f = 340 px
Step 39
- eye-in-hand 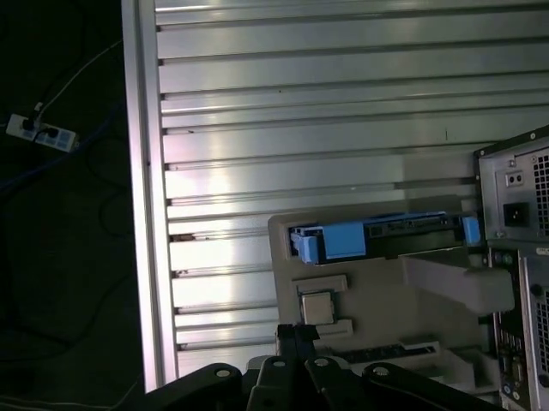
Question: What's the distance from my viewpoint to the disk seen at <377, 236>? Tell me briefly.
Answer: It's roughly 8.9 inches from the lens.

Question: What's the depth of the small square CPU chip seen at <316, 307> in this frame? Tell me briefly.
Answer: It's about 14.0 inches away.

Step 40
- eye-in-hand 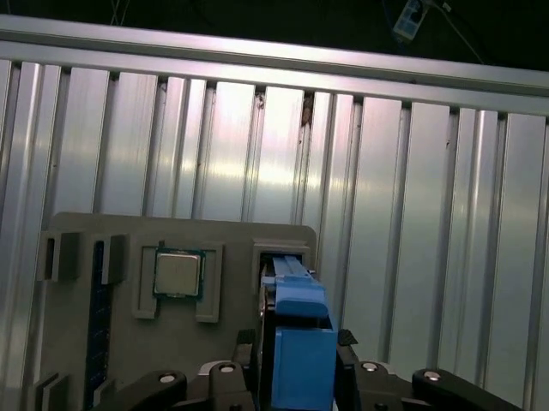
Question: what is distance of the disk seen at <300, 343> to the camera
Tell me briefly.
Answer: 4.4 inches, roughly.

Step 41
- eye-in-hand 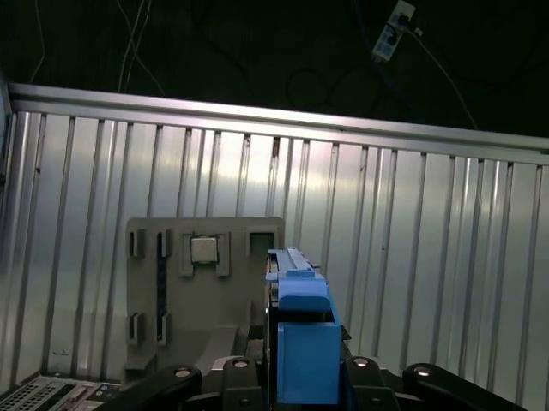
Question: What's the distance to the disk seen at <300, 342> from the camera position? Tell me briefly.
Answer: I'd say 4.4 inches.

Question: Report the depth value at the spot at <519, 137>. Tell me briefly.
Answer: Its depth is about 18.0 inches.

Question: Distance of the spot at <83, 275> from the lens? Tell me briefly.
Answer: 18.0 inches from the camera.

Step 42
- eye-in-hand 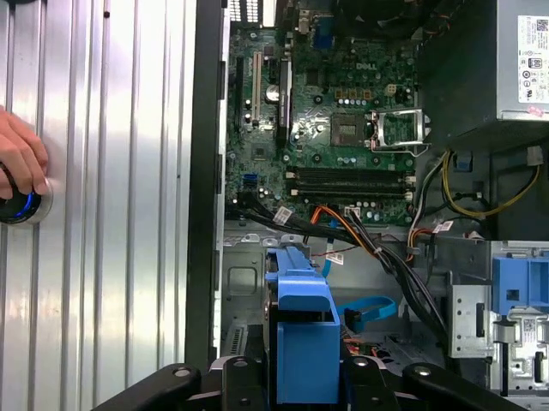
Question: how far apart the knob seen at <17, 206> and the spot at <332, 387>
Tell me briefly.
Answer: About 16.9 inches.

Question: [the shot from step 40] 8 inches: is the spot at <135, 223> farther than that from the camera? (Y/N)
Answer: Y.

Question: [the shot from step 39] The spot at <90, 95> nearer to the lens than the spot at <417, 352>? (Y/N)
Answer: N.

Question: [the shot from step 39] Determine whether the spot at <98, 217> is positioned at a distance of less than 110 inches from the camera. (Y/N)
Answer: Y.

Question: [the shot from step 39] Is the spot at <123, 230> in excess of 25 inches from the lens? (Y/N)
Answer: Y.

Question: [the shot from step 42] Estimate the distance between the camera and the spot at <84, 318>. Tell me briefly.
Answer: 17.0 inches from the camera.

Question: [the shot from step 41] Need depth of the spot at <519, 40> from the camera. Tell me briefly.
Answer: The spot at <519, 40> sits about 52.1 inches away.

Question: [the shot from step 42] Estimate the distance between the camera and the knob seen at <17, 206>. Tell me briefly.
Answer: Somewhere near 15.5 inches.

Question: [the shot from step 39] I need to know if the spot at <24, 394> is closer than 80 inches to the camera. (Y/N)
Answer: Y.

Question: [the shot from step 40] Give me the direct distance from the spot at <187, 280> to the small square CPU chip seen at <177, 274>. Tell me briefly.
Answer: ~0.3 inches

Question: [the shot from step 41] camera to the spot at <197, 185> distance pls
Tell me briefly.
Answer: It's about 18.2 inches away.

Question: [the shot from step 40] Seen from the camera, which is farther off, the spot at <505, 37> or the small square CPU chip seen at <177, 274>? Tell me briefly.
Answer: The spot at <505, 37> is the farther one.

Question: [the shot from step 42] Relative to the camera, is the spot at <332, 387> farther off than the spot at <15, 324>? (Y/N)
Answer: N.

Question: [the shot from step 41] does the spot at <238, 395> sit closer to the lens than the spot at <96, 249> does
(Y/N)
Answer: Y.

